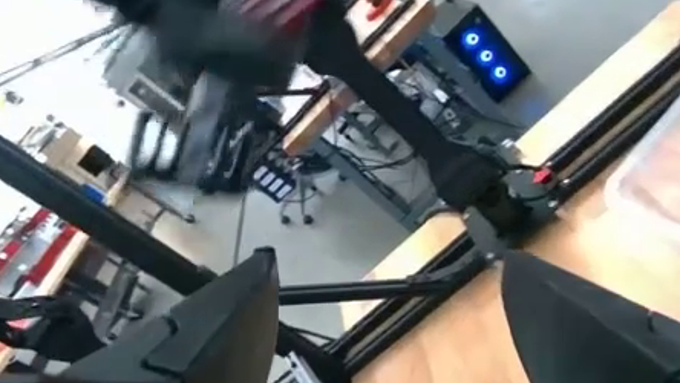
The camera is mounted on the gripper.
Operator: The point at (58, 37) is how far from the camera in centimetres? Tell me briefly.
Robot: Around 447.9 centimetres.
Operator: Say whether the point at (631, 264) sits closer to the lens than the point at (533, 313) does. (Y/N)
Robot: N
Operator: The point at (362, 183) is how far from the camera in centimetres? Tell me briefly.
Robot: Close to 204.3 centimetres.
Operator: Is the point at (325, 368) further away from the camera than the point at (285, 377)? (Y/N)
Robot: N
Operator: At what distance from the camera does the point at (591, 140) appear in centimetres? Tell me briefly.
Robot: Close to 66.8 centimetres.
Operator: For the log: distance between the point at (325, 368) and the point at (362, 183) in centimetres? Answer in a sentence.
Robot: It comes to 132.4 centimetres.
